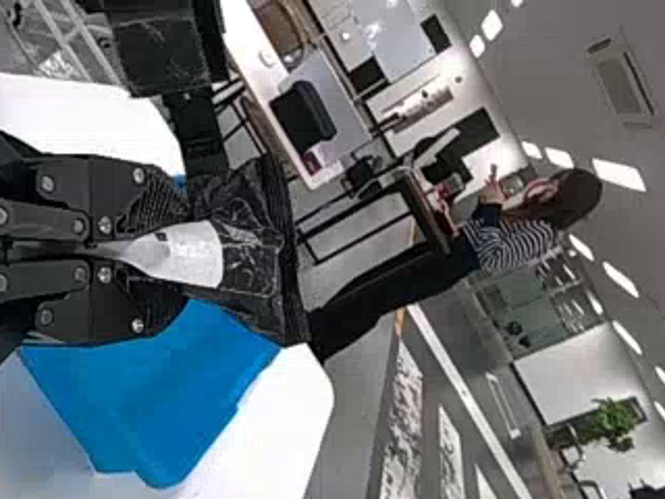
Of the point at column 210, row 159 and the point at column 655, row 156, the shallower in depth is the point at column 210, row 159.
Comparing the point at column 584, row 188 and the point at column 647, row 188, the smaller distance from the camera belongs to the point at column 584, row 188.
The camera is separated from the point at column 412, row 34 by 6.37 metres.
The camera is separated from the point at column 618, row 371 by 7.36 metres.
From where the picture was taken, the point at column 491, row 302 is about 7.24 metres away.
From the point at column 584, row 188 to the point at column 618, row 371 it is 6.99 metres.
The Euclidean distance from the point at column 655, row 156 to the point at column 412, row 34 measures 3.83 metres.
